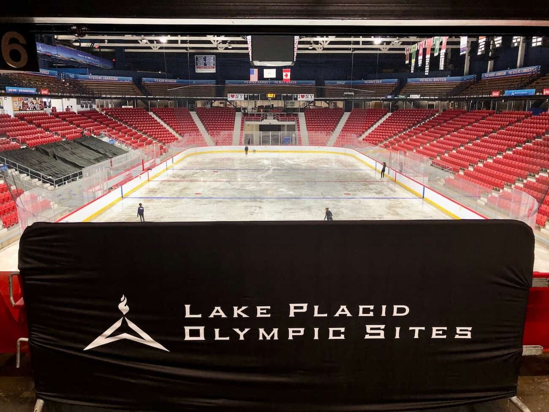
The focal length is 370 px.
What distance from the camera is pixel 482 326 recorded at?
2420 mm

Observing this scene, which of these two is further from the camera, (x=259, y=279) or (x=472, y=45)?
(x=472, y=45)

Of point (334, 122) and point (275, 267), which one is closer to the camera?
point (275, 267)

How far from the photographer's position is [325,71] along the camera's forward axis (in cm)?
3575

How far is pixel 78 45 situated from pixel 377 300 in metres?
32.9

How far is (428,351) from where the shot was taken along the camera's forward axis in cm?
244

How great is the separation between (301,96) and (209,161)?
13.9m

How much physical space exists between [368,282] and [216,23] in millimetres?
2250

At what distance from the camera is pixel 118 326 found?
7.81 ft

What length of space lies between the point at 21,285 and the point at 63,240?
1.51 ft

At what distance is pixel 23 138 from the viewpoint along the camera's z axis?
49.6 ft

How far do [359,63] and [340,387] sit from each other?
36280mm

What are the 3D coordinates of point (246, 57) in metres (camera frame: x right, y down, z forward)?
(-2.57, -13.79, 34.19)

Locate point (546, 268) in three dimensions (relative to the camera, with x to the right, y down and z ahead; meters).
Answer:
(5.00, 1.14, 6.77)

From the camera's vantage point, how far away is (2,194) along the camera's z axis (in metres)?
10.5

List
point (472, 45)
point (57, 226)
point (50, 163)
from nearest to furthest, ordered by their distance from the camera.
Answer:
1. point (57, 226)
2. point (50, 163)
3. point (472, 45)

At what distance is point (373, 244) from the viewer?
2.31 metres

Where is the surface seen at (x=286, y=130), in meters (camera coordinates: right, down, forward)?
(1.03, -6.69, 32.59)

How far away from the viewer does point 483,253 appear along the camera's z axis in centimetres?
231

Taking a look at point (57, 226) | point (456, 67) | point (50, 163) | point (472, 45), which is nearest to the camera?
point (57, 226)

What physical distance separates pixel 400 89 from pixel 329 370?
34.4 m

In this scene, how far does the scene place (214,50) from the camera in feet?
103

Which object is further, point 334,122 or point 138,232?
point 334,122
